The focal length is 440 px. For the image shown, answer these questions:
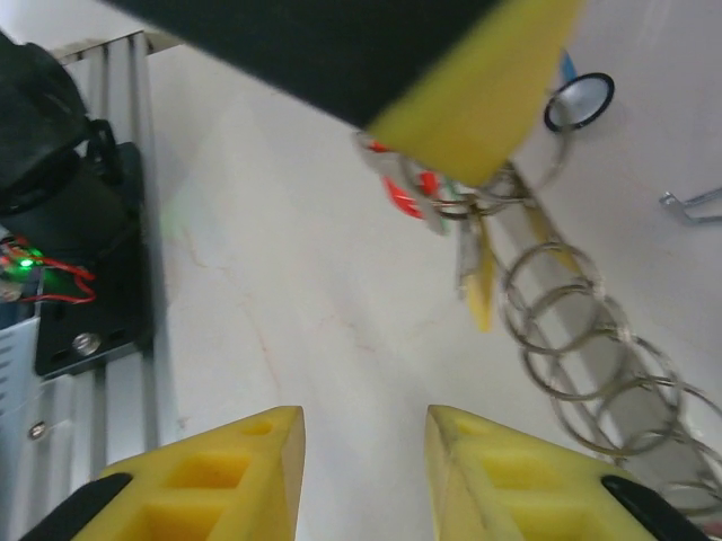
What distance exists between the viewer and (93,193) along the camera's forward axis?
0.27 meters

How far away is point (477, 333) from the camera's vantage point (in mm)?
233

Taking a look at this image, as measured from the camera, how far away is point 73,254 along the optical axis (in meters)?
0.28

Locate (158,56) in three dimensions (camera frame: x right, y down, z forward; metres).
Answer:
(-0.211, -0.225, 0.462)

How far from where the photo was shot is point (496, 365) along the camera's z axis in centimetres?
22.1

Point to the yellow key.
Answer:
[483,295]

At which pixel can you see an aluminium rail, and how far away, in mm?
(121,92), 432 mm

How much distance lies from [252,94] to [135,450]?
0.30m

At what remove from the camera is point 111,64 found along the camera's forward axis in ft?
1.54

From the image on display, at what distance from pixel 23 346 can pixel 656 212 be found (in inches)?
15.51

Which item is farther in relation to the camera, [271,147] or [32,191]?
[271,147]

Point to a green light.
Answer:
(21,263)

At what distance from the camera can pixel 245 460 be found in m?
0.07

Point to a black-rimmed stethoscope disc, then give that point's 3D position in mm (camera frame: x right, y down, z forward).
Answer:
[581,103], at (149, -112, 295)

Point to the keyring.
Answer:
[580, 337]

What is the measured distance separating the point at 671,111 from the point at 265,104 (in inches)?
12.04

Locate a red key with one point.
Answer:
(426, 183)

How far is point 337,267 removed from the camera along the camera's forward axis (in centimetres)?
27.2

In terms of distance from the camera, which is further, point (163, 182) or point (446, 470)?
point (163, 182)

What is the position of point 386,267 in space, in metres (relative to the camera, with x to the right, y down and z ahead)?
(0.016, -0.002, 0.266)

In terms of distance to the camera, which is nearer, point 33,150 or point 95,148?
point 33,150

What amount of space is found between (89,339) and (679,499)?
0.991 ft

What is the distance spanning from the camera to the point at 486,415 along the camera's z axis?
0.21 meters
